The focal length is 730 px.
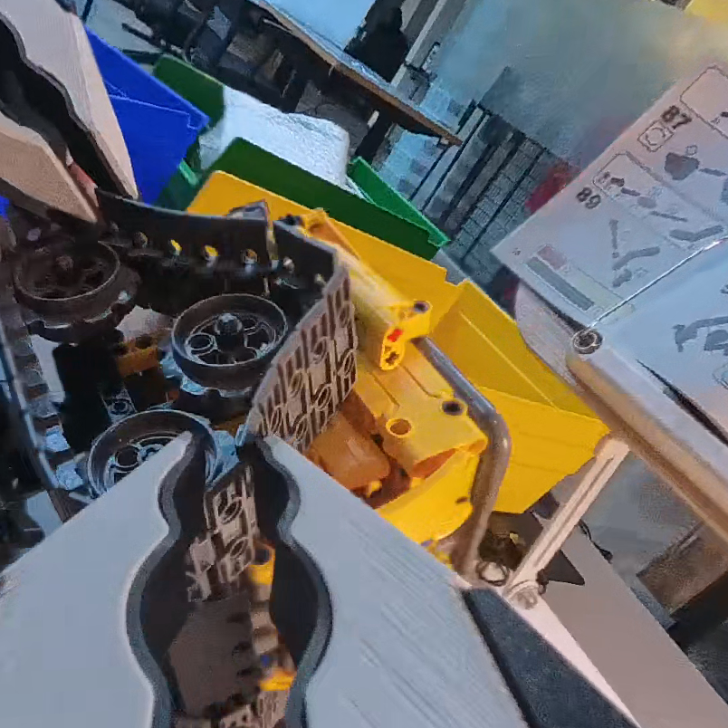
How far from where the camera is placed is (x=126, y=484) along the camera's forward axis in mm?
110

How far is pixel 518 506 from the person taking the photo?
0.588 meters

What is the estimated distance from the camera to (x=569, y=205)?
0.419 m

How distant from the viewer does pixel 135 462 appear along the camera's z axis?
0.507 ft

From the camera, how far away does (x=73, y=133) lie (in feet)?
0.715

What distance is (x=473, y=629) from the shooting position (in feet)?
0.286
